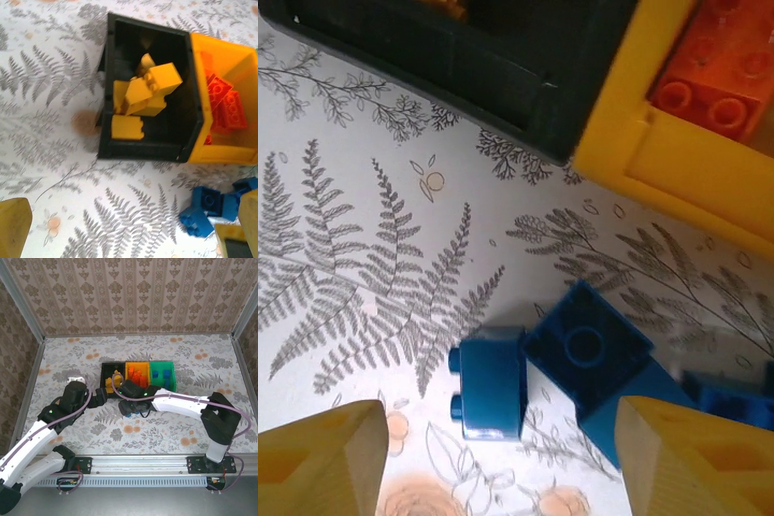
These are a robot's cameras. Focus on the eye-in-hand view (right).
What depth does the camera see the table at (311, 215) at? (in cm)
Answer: 17.2 cm
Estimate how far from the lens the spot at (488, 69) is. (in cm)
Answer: 12.2 cm
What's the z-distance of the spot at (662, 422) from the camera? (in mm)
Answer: 78 mm
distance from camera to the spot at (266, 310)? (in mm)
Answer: 174 mm
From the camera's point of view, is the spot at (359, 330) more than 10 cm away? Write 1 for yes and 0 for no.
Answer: 1
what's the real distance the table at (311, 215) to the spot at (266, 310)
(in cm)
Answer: 4.5 cm
